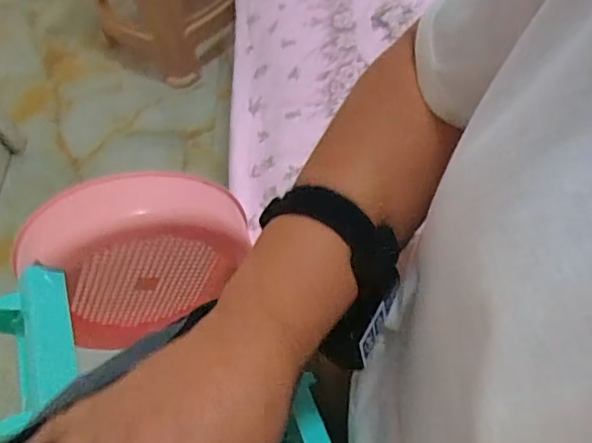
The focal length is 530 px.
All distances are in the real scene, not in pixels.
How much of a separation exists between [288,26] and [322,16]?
0.05 meters

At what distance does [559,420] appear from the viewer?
164 mm

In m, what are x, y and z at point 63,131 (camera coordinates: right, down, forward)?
(-0.579, -0.224, 1.364)

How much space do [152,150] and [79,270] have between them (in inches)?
41.47

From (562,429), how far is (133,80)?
56.59 inches

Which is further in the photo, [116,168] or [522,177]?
[116,168]

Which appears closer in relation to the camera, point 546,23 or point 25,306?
point 546,23

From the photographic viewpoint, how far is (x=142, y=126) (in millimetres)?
1398

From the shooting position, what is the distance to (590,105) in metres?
0.17

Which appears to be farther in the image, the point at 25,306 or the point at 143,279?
the point at 143,279

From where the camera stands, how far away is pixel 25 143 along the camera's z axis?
1.35 m

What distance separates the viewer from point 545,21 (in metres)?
0.19

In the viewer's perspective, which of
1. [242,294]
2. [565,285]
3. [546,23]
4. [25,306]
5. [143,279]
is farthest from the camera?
[143,279]

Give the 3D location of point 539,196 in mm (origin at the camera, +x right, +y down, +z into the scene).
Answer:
(84, -9, 181)

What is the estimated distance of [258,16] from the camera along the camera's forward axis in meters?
0.81

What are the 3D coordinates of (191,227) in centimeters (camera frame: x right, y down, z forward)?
(-7.2, 0.4, 37.0)

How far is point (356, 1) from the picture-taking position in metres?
0.79

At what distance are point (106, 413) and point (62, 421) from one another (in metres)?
0.03

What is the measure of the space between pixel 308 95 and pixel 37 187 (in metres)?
0.92

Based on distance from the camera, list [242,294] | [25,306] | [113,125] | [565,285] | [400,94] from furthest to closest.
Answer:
1. [113,125]
2. [25,306]
3. [400,94]
4. [242,294]
5. [565,285]

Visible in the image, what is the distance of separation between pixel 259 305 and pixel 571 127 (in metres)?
0.15

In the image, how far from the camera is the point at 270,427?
23.6 cm

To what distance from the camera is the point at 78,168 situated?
1427mm
